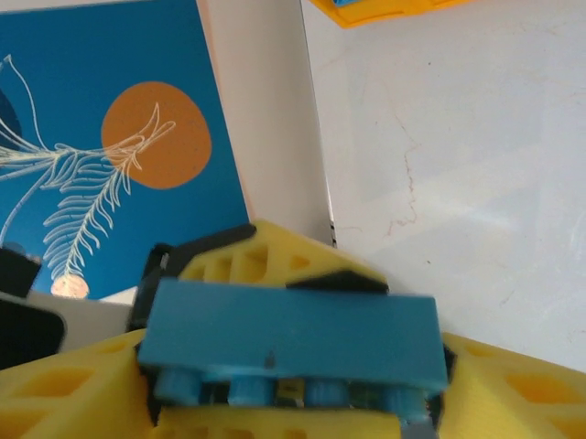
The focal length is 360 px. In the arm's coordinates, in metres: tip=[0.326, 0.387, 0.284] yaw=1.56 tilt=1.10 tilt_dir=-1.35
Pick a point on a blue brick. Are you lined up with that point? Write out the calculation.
Blue brick: at (293, 339)
Where the gripper would land if lowered straight down: (296, 348)
Offset right in the picture ≈ 0.009 m
Offset up in the picture ≈ 0.020 m
Picture right, in the arm's axes = (cos(yaw), sin(yaw)) = (cos(1.56), sin(1.56)) = (0.011, 1.000)
Picture up, in the arm's axes = (-sin(yaw), cos(yaw)) = (-1.000, 0.011)
Move = offset right × picture right + offset up × picture up = 0.009 × (0.011, 1.000) + 0.020 × (-1.000, 0.011) = (-0.020, 0.009) m
Target = tip + move = (0.326, 0.387) + (-0.020, 0.009) = (0.306, 0.396) m
Length of the move = √((-0.020)² + 0.009²) = 0.022 m
Lined up (within 0.02 m)? 0.022 ≥ 0.02, so no
